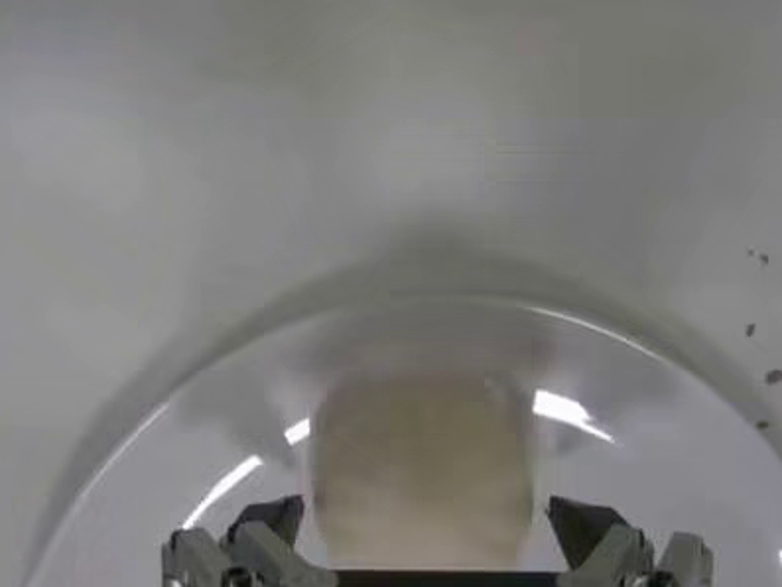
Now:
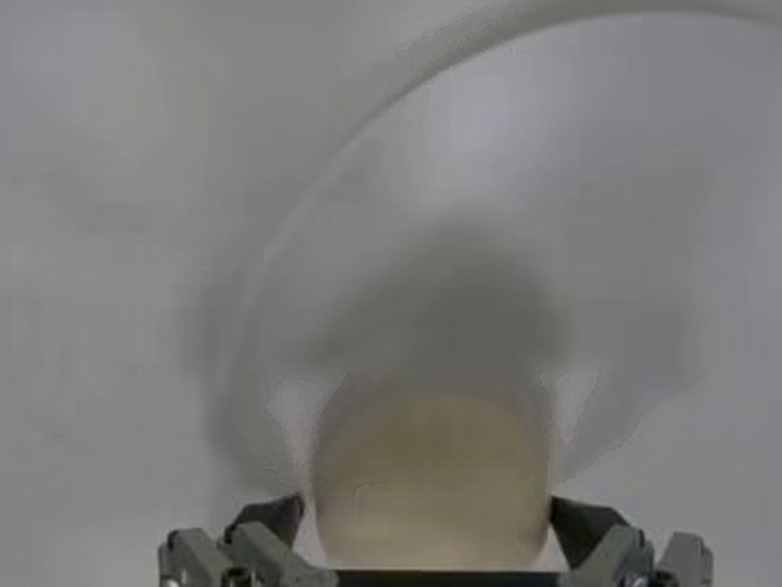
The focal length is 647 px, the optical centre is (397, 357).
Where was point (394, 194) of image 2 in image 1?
[183, 463]
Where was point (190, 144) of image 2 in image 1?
out of view
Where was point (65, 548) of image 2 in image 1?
out of view
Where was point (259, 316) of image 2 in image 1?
out of view
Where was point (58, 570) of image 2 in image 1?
out of view
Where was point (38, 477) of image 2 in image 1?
out of view
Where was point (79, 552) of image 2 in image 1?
out of view
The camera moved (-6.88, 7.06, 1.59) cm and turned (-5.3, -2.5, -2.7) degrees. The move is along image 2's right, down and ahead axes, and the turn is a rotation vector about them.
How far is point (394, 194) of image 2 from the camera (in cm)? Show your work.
Match in image 1: (183, 463)
Lens distortion: small
Corrected for the turn = (183, 463) rotated by (5.3, 2.5, 2.7) degrees = (213, 392)
Disparity in y = 392 − 194 = 198 px
Pixels from centre = 392 − 357 = 35 px
Depth = (focal length × move down − pixels from centre × move ahead) ÷ disparity = (647 × 7.06 − 35 × 1.59) ÷ 198 = (4567.82 − 55.65) ÷ 198 = 4512.17 ÷ 198 = 22.8 cm
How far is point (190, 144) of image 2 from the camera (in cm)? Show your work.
Match in image 1: out of view, so can't triangulate
Depth ≈ 23.9 cm
